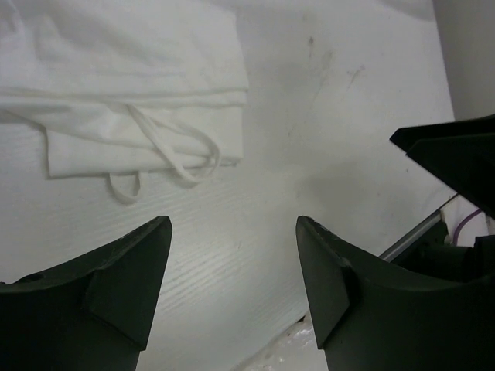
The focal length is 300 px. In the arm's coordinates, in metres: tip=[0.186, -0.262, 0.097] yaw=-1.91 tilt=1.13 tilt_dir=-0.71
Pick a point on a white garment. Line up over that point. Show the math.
White garment: pixel (134, 85)
Spot straight below the gripper: (163, 225)
Error right in the picture ≈ -0.030 m
Error up in the picture ≈ 0.089 m
Picture right, in the arm's axes = (cos(yaw), sin(yaw)) = (cos(-1.91), sin(-1.91)) = (-0.333, -0.943)
Picture up, in the arm's axes = (-sin(yaw), cos(yaw)) = (0.943, -0.333)
Move = error right × picture right + error up × picture up = -0.030 × (-0.333, -0.943) + 0.089 × (0.943, -0.333) = (0.094, -0.001) m
New position = tip + move = (0.186, -0.262) + (0.094, -0.001) = (0.280, -0.263) m
Distance to move = √(0.094² + (-0.001)²) = 0.094 m
Lined up already (within 0.02 m)? 0.094 ≥ 0.02, so no
